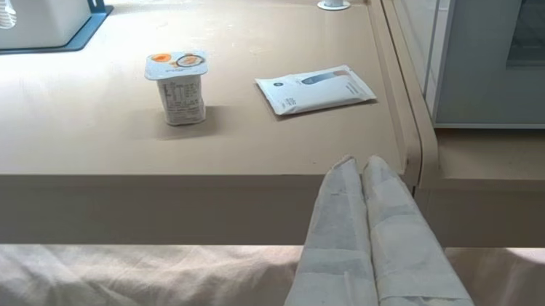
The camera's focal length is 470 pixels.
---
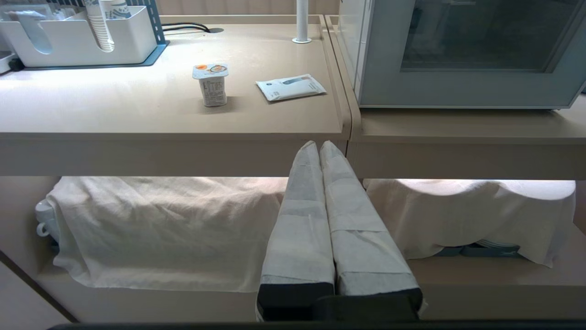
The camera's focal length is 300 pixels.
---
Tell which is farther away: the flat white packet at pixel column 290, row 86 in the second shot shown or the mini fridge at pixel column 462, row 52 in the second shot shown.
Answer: The flat white packet sits farther back.
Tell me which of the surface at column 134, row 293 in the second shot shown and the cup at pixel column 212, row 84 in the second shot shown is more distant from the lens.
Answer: The surface at column 134, row 293 in the second shot shown, by depth.
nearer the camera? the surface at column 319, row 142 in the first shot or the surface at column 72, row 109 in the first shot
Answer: The surface at column 319, row 142 in the first shot, by the look of it.
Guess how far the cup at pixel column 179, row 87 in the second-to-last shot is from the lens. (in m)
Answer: Close to 0.514 m.
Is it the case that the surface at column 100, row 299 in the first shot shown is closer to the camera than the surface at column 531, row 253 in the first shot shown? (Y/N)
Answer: N
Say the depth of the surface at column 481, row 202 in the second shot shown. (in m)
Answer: 0.764 m or so.
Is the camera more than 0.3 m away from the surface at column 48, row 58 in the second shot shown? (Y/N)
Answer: Y
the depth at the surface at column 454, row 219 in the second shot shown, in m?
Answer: Its depth is about 0.784 m.
